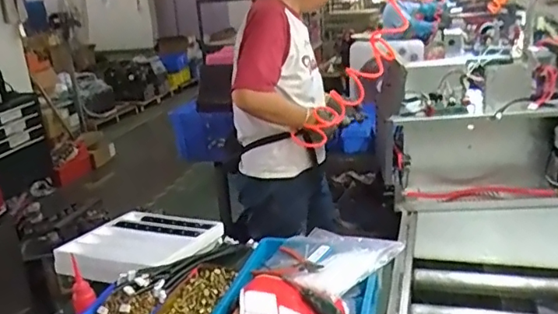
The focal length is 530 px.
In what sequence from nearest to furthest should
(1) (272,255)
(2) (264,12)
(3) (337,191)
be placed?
(1) (272,255), (2) (264,12), (3) (337,191)

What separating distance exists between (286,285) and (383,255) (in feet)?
0.678

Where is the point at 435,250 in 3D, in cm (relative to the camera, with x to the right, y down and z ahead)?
(40.7, 24.5, 141.2)

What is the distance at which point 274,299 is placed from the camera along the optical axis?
101.0cm

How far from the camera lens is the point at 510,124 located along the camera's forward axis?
66.03 inches

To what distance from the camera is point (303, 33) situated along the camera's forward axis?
5.322ft

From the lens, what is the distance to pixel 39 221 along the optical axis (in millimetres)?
2278

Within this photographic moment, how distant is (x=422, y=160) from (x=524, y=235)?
1.278ft

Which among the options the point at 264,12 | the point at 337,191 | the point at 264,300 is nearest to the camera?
the point at 264,300

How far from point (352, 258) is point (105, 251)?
1.983 feet

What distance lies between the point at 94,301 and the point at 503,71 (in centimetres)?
123.6

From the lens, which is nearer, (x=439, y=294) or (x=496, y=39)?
(x=439, y=294)

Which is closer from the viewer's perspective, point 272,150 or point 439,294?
point 439,294

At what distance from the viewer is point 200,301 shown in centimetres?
109.0

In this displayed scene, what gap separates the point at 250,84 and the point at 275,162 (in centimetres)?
28.5

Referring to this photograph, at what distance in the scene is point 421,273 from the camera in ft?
4.208

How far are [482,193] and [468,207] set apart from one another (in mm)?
81

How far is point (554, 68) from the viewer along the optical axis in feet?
5.156

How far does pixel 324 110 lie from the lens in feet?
5.328

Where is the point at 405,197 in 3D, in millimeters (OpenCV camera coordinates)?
(377, 122, 1611)

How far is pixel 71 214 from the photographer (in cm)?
227.9

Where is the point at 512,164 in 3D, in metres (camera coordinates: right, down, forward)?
(0.742, 0.024, 1.736)

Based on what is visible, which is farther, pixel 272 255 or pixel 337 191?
pixel 337 191
